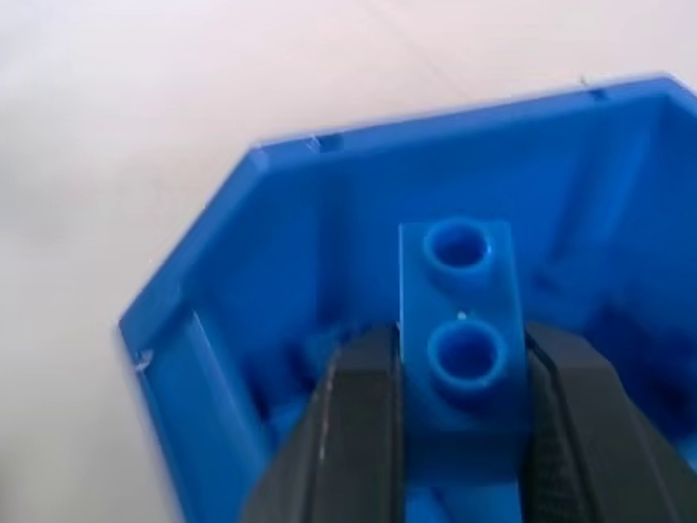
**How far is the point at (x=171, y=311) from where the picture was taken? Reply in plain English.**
The estimated depth of the point at (x=171, y=311) from the camera is 6.2 inches.

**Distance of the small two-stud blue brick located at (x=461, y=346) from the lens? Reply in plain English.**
The camera is separated from the small two-stud blue brick located at (x=461, y=346) by 3.3 inches.

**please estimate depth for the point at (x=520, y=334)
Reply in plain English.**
The distance from the camera to the point at (x=520, y=334) comes out to 3.3 inches.

